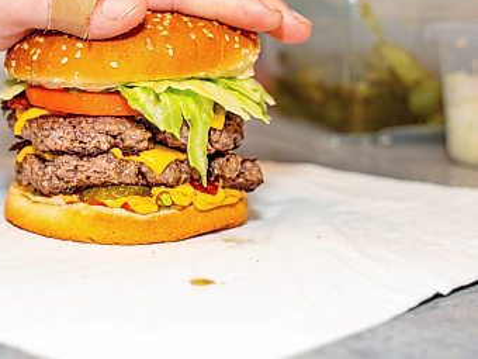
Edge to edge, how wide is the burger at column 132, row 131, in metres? approximately 0.11 metres
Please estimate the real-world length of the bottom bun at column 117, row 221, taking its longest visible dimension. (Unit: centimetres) approximately 10 centimetres
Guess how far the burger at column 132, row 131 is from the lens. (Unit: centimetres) approximately 74 centimetres
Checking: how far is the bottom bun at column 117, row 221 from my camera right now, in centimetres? approximately 73 centimetres
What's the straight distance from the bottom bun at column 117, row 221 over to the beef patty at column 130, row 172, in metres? approximately 0.02 metres
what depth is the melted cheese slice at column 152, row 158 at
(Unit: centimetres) approximately 74 centimetres
